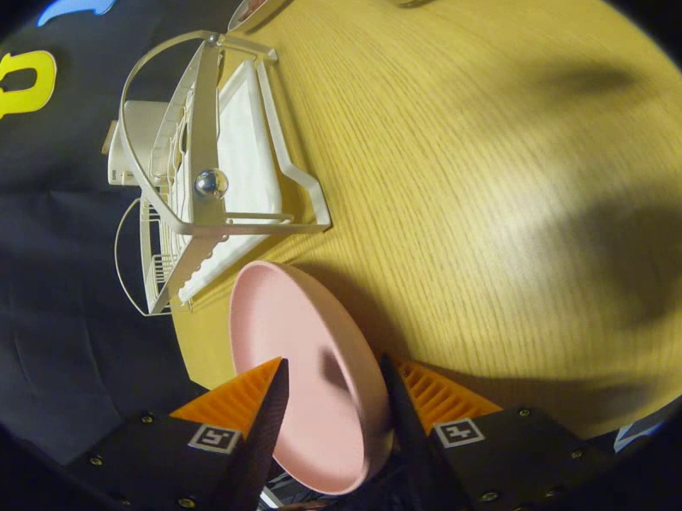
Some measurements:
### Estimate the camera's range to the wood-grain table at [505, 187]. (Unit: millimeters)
97

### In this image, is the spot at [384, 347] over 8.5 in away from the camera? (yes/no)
no

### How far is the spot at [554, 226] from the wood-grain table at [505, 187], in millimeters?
27

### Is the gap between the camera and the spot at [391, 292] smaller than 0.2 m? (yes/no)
yes

